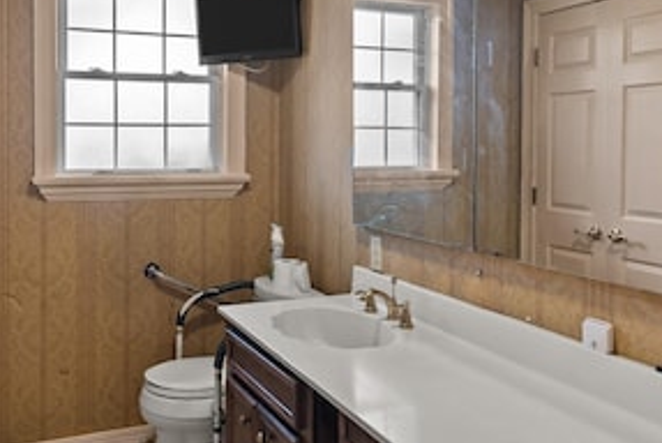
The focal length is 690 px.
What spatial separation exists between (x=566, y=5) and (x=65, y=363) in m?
2.49

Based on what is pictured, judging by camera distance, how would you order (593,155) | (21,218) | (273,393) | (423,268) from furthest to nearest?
1. (21,218)
2. (423,268)
3. (273,393)
4. (593,155)

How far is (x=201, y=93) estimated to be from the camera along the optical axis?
10.7 feet

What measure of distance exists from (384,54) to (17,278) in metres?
1.83

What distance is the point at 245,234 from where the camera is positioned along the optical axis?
3.33 meters

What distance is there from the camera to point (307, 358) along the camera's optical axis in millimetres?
1917

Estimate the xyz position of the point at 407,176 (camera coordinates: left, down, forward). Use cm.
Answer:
(-25, -16, 237)

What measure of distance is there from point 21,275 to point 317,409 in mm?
1748

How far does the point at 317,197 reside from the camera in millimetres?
3024

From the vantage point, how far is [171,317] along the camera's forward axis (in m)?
3.22

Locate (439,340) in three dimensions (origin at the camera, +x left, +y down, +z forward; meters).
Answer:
(-0.31, 0.35, 2.12)

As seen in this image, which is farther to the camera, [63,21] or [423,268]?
[63,21]

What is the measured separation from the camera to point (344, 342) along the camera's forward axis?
244 cm

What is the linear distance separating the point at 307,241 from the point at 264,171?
0.44m

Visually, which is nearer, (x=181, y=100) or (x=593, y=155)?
(x=593, y=155)

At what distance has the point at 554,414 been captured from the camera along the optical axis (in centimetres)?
161

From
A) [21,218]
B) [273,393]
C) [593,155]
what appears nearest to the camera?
[593,155]

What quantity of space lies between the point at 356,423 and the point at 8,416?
2009 mm

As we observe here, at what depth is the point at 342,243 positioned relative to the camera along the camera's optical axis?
9.35ft

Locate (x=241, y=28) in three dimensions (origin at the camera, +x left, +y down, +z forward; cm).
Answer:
(41, -87, 302)

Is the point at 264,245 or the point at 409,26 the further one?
the point at 264,245

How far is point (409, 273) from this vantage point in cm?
243

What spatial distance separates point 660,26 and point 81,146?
2.42m
